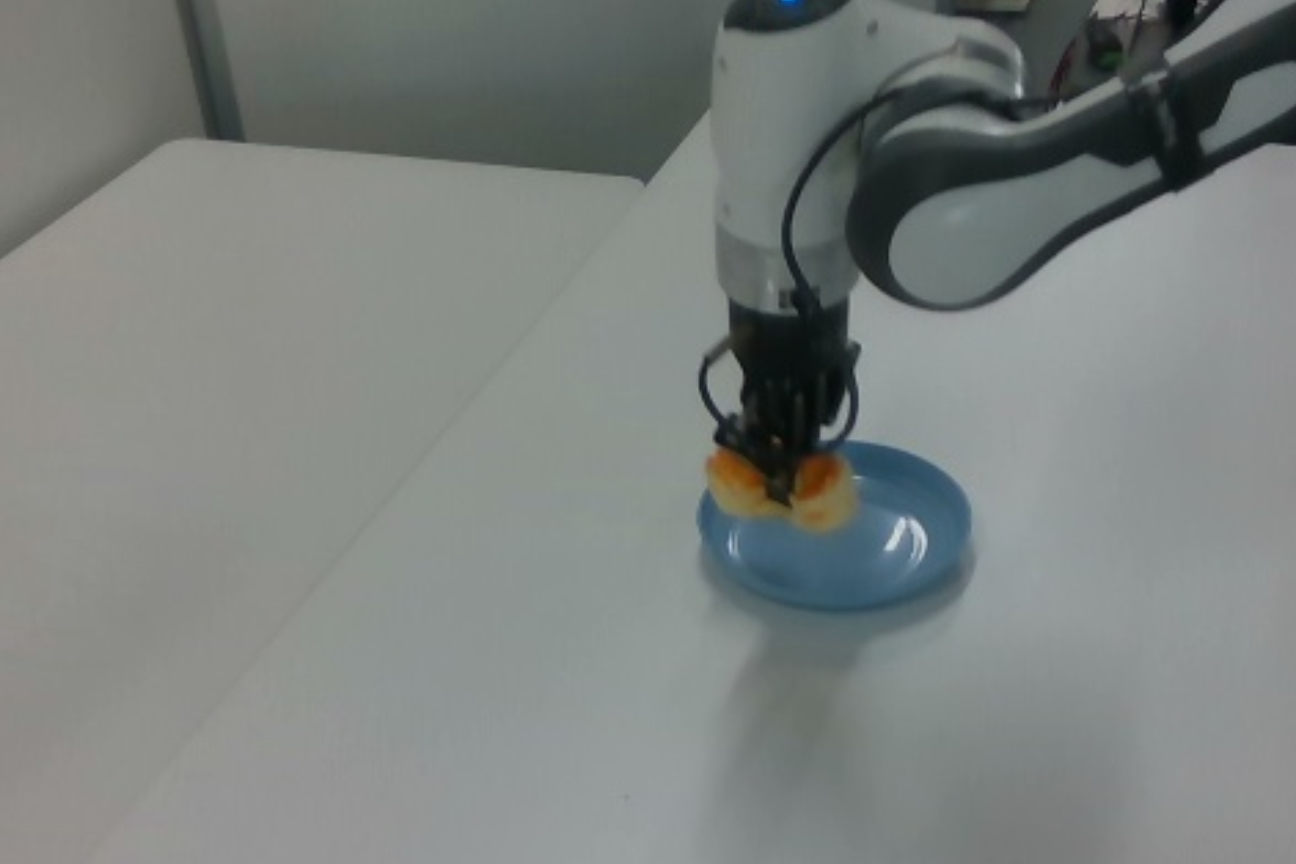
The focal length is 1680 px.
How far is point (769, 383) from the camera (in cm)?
104.0
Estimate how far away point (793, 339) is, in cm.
100.8
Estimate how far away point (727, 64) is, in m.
0.895
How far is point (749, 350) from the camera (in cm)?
102.5
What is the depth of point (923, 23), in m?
0.897
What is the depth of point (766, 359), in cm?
102.2
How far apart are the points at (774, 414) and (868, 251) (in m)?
0.207
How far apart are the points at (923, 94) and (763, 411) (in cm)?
24.2
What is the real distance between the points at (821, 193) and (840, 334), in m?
0.115
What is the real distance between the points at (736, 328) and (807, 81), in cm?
18.5
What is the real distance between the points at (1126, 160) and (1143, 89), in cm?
3.4
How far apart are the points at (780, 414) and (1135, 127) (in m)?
0.319
